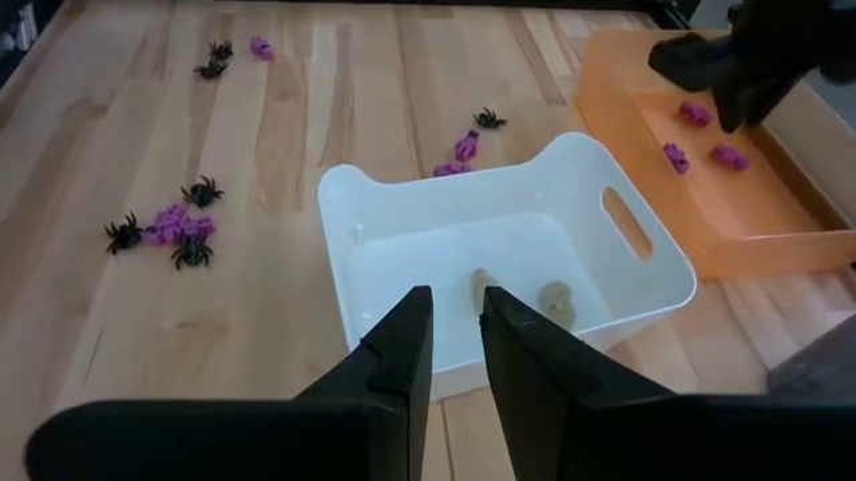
Q1. Should a centred tool travel towards or away from the right side of the frame to grab the orange tray at pixel (x=753, y=222)?
A1. Towards

Q2. Moving the orange tray at pixel (x=753, y=222) the least distance sideways to touch a side border, which border, right or left, would it touch?
A2. Right

